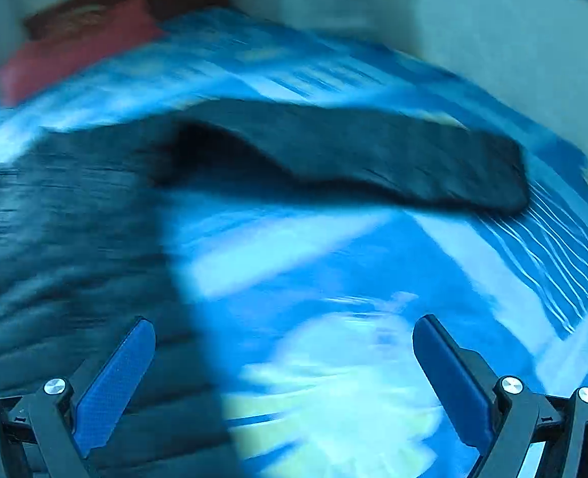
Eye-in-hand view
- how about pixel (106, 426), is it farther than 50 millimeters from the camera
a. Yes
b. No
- a.
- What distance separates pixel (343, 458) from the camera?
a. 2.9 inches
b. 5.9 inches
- b.
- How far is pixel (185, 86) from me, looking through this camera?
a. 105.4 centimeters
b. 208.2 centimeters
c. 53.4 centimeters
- c.
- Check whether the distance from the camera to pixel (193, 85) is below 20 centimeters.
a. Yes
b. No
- b.
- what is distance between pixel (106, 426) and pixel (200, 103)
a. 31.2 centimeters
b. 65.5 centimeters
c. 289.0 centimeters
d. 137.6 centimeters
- a.
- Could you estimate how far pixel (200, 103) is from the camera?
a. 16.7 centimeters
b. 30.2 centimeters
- b.
